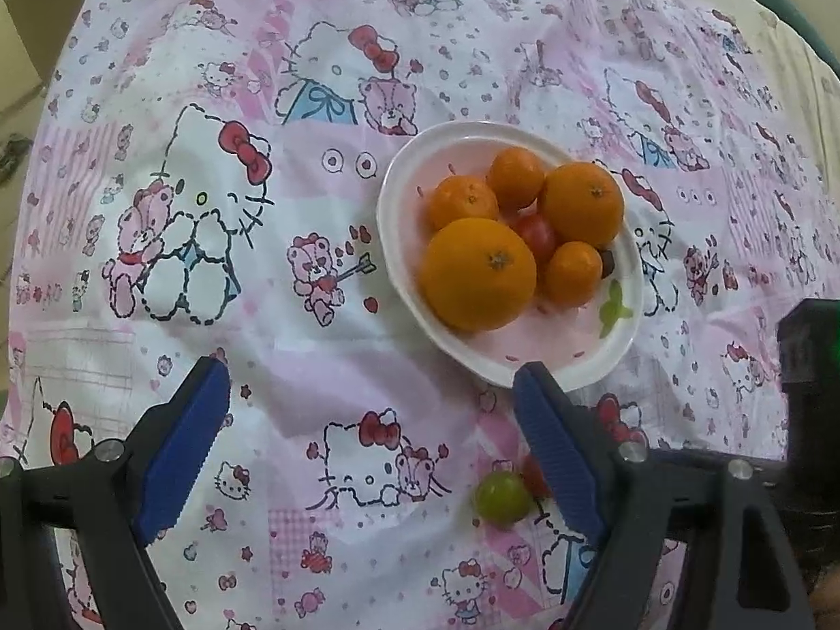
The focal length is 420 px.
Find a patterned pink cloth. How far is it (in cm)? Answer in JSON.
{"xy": [297, 15], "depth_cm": 33.4}
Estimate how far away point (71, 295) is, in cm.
20.1
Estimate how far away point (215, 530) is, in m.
0.157
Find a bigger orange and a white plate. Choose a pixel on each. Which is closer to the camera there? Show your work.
Bigger orange: at (478, 273), depth: about 20.1 cm
White plate: at (573, 344), depth: about 24.6 cm
Depths: 20.1 < 24.6
Closer to the camera: bigger orange
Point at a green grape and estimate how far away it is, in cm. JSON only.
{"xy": [501, 497], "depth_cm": 18.8}
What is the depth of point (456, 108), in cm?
30.6
